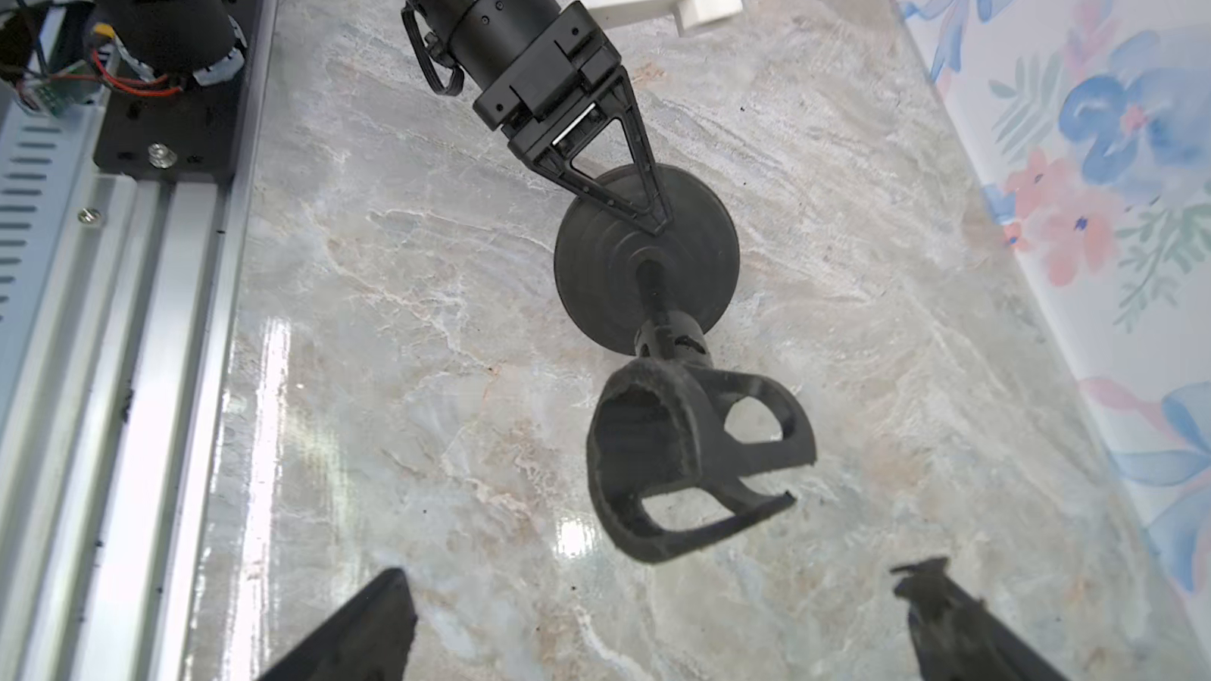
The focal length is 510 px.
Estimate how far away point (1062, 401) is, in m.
0.50
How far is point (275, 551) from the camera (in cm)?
27.5
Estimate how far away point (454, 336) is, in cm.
34.9
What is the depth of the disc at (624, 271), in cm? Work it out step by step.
Physical span ~ 11.0 cm
Opposite edges: (560, 298), (734, 227)
Span in the image = sqrt((734 - 560)**2 + (298 - 227)**2) = 188 px
Depth = focal length * physical span / span in the image = 510 * 11.0 / 188 = 29.8 cm
